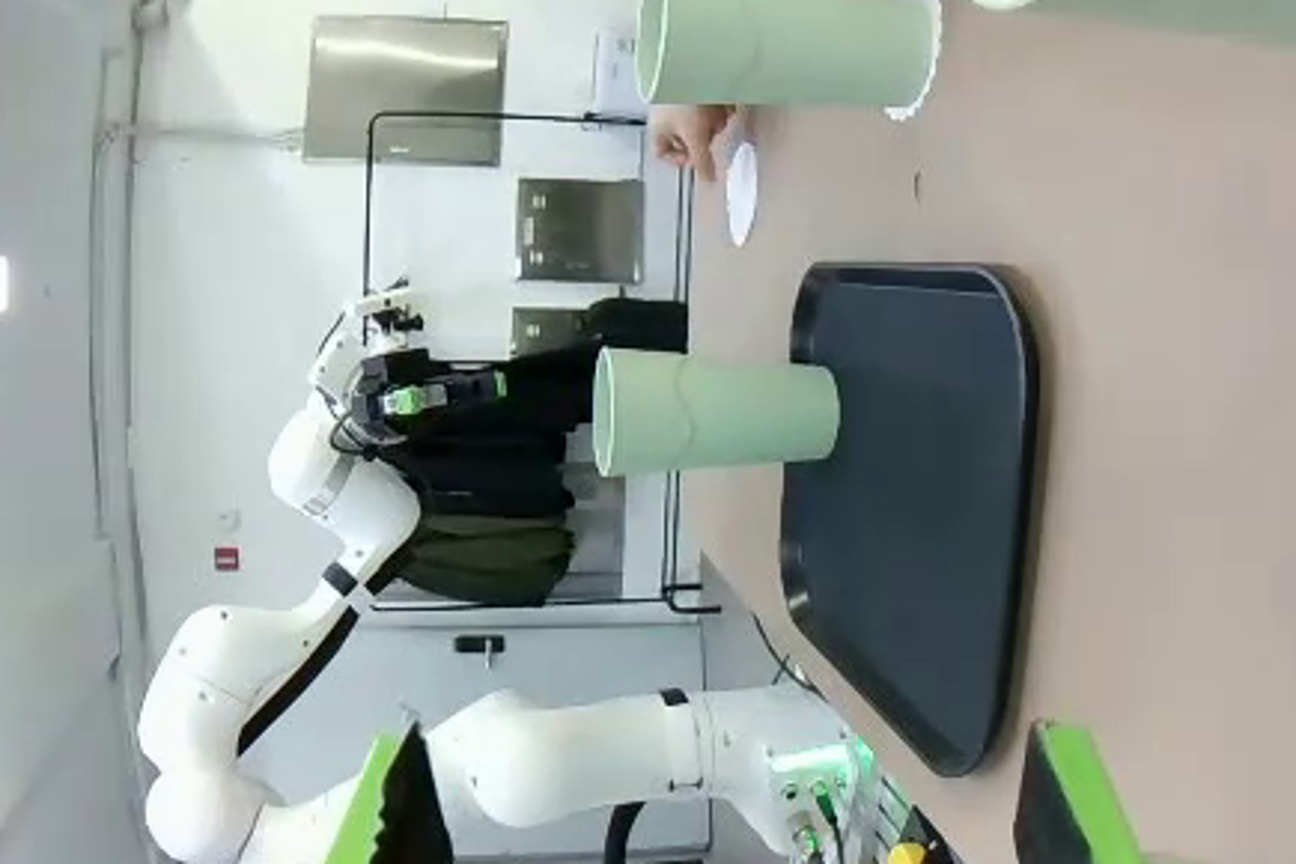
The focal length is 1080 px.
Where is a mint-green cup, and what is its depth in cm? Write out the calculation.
Position in the image: (668, 412)
Opposite edges: (716, 361), (716, 466)
Span in pixels = 466 - 361 = 105 px
Real span: about 6.9 cm
Distance from the camera = focal length * real span / span in pixels = 1080 * 6.9 / 105 = 71.0 cm
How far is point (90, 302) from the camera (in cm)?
352.8
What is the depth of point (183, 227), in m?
3.90
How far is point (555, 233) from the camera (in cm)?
429.7
